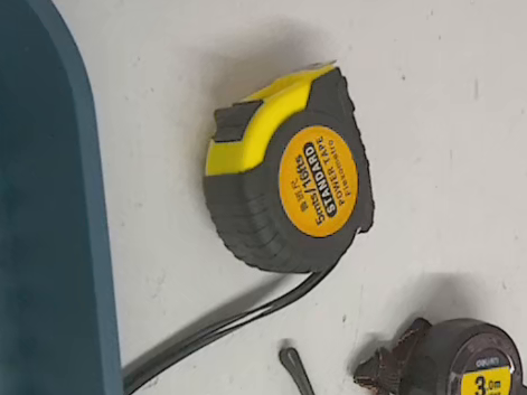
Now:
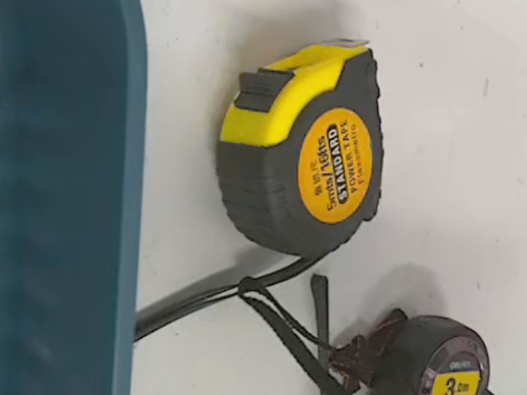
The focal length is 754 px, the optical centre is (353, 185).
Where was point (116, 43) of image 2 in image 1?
[61, 91]
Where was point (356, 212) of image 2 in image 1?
[347, 223]
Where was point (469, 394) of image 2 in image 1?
[502, 391]
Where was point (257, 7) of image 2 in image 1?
[226, 47]
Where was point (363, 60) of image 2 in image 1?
[330, 78]
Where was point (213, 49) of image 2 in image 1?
[187, 93]
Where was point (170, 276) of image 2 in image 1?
[181, 311]
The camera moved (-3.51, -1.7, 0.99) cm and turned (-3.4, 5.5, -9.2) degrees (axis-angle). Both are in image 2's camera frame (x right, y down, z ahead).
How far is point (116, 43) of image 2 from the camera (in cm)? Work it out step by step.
Match in image 1: (61, 91)
Lens distortion: small, but non-square pixels can throw off triangulation
Depth ≈ 18.6 cm
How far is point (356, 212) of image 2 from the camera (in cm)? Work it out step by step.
Match in image 1: (347, 223)
Lens distortion: small
Corrected for the turn = (347, 223) rotated by (3.4, -5.5, 9.2) degrees = (272, 171)
Shift in x = 272 - 356 = -84 px
Pixels from centre = 272 - 353 = -81 px
Depth = (focal length * move right - pixels from centre * move ahead) / shift = (754 * (-3.51) - (-81) * 0.99) / (-84) = (-2646.54 - (-80.19)) / (-84) = -2566.35 / (-84) = 30.6 cm
